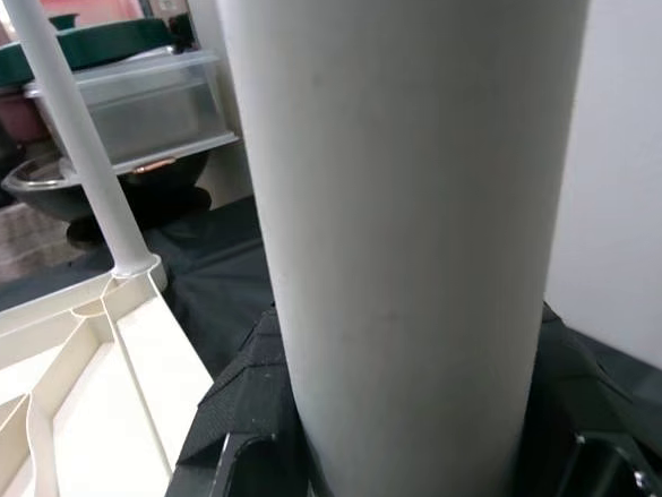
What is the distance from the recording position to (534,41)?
44 mm

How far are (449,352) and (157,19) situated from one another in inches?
33.22

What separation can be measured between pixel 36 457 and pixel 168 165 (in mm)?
525

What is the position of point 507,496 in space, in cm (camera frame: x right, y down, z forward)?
(2.6, 3.7, 6.8)

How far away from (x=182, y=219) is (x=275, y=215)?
68.0 cm

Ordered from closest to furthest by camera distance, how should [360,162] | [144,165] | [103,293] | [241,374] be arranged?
[360,162]
[241,374]
[103,293]
[144,165]

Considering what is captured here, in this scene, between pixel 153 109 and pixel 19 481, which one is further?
pixel 153 109

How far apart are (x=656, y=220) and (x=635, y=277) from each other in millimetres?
47

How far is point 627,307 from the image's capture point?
1.102 feet

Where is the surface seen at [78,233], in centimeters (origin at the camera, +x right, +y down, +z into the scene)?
(-44.1, -2.5, 81.4)

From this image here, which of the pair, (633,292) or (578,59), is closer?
(578,59)

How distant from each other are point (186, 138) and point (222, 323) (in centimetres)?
43.0

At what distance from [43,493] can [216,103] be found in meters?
0.610

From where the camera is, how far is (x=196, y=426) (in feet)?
0.205

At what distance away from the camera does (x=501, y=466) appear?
2.48 inches

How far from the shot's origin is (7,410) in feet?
1.179

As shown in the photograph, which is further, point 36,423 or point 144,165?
point 144,165

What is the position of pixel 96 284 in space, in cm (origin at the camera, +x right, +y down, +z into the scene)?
(-24.9, 3.9, 49.5)

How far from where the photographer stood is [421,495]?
0.060m

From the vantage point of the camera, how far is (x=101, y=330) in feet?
1.472

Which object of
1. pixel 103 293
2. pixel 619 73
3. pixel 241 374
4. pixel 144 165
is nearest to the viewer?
pixel 241 374

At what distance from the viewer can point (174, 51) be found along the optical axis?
0.740 m

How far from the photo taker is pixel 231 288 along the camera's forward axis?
1.634 feet
